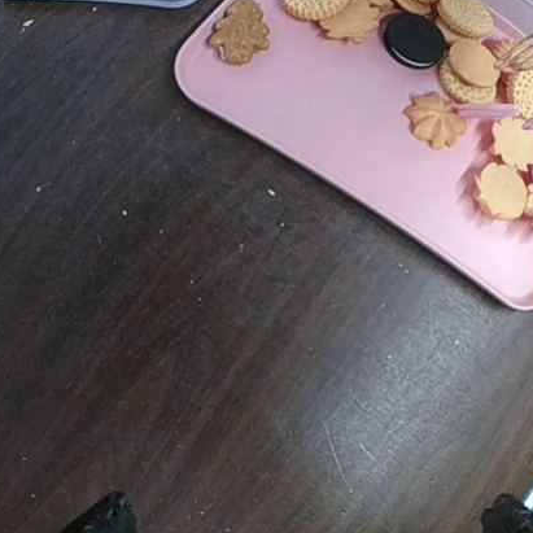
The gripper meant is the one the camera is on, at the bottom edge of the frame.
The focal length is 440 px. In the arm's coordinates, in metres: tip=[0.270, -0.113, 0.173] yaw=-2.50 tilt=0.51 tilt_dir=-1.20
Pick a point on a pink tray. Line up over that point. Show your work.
Pink tray: pixel (324, 100)
Going straight down, the gripper lands at: (269, 405)
Gap right in the image: about 0.033 m
Gap up in the image: about 0.196 m
Image right, in the arm's axes = (cos(yaw), sin(yaw)) = (cos(-2.50), sin(-2.50)) = (-0.801, -0.598)
Image up, in the arm's axes = (-sin(yaw), cos(yaw)) = (0.598, -0.801)
Move = gap right * image right + gap up * image up = 0.033 * (-0.801, -0.598) + 0.196 * (0.598, -0.801) = (0.091, -0.177) m
New position = tip + move = (0.270, -0.113) + (0.091, -0.177) = (0.361, -0.290) m
Length of the move = sqrt(0.091^2 + (-0.177)^2) = 0.199 m
Lined up before moving (within 0.02 m)? 0.199 >= 0.02, so no
